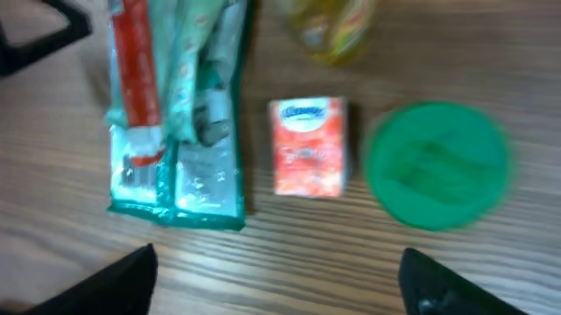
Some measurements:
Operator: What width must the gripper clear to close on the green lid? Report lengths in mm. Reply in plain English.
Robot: Measured across, the green lid comes to 63 millimetres.
